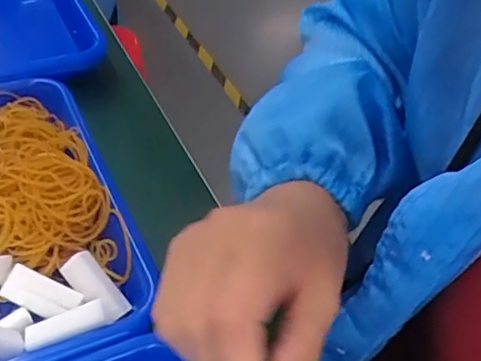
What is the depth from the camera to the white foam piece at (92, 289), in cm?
33.8
